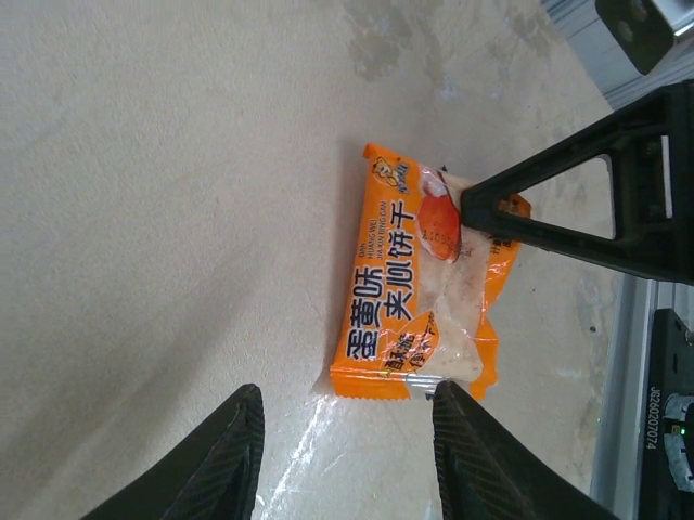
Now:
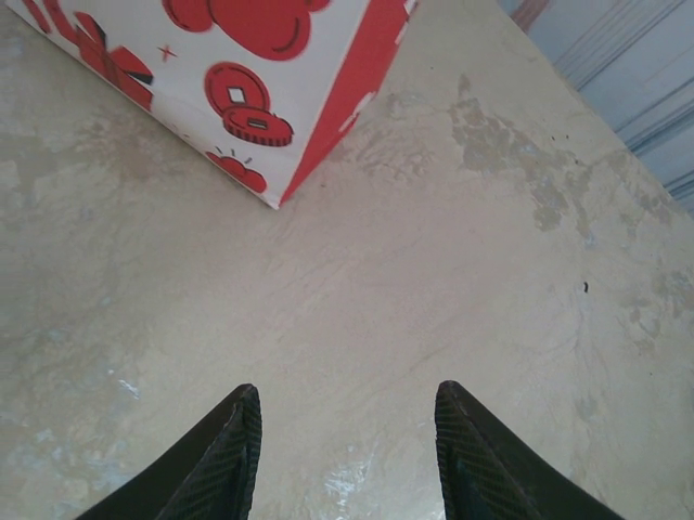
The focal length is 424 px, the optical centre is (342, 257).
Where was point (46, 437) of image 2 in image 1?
out of view
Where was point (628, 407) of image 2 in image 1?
[507, 353]
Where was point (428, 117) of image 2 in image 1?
out of view
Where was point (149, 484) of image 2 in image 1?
on the gripper
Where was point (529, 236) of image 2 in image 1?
[343, 92]
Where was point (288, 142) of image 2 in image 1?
out of view
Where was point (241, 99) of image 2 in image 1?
out of view
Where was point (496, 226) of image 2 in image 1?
[271, 77]
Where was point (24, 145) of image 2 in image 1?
out of view
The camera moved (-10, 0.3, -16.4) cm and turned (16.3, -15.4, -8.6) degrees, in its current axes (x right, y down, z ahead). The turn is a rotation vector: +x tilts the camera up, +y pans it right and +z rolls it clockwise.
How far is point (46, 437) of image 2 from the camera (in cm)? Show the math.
In image 1: out of view, so can't triangulate
Depth by eye ≈ 18.8 cm
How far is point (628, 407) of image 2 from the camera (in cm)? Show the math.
In image 1: (507, 353)
Lens distortion: small
Without the rotation = (507, 353) rotated by (-16.3, 15.4, 8.6) degrees = (661, 567)
Disparity in y = 567 − 407 = 160 px
Pixels from centre = 567 − 257 = 310 px
Depth = (focal length × move down − pixels from centre × move ahead) / disparity = (424 × 0.3 − 310 × (-16.4)) / 160 = (127.2 − (-5084)) / 160 = 5211.2 / 160 = 32.6 cm
